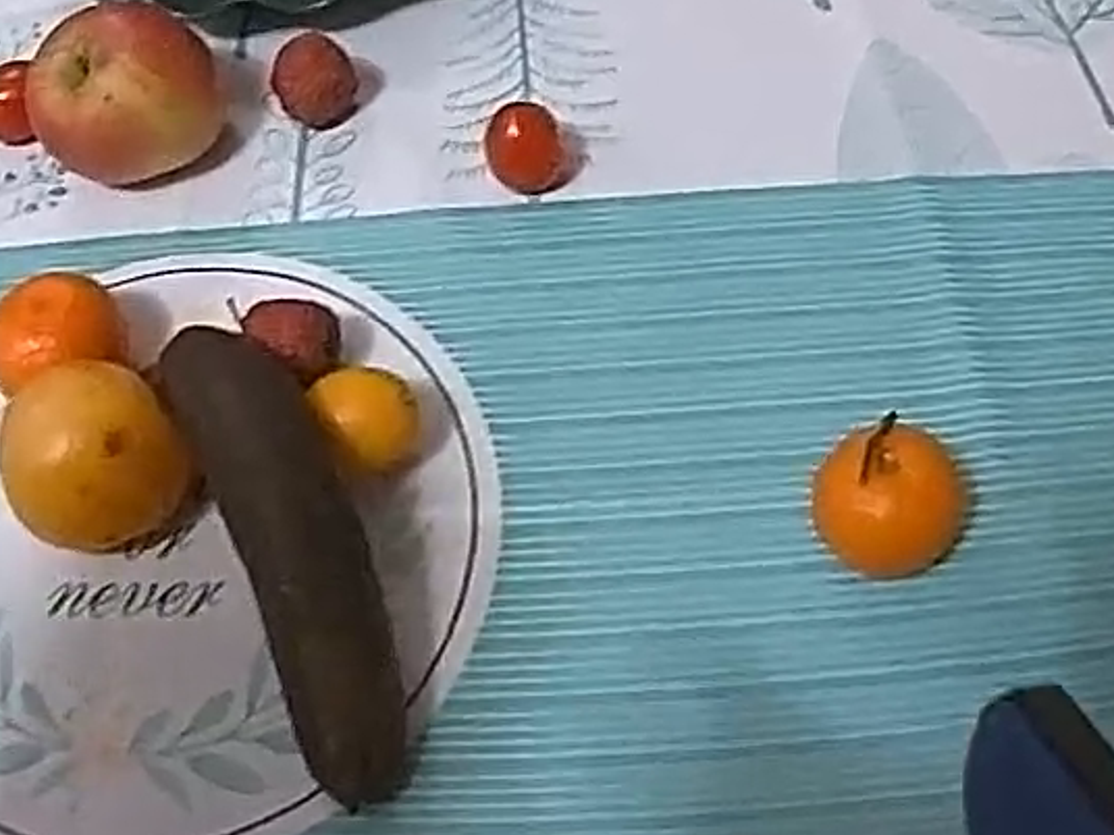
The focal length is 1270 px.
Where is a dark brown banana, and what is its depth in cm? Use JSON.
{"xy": [296, 553], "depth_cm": 30.7}
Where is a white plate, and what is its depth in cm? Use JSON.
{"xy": [15, 719], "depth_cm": 33.3}
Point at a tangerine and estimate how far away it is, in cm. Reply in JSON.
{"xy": [55, 333], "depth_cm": 37.2}
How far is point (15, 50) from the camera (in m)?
0.517
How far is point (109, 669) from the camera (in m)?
0.339
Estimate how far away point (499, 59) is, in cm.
46.7
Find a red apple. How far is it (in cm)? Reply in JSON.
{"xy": [123, 92], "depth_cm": 41.2}
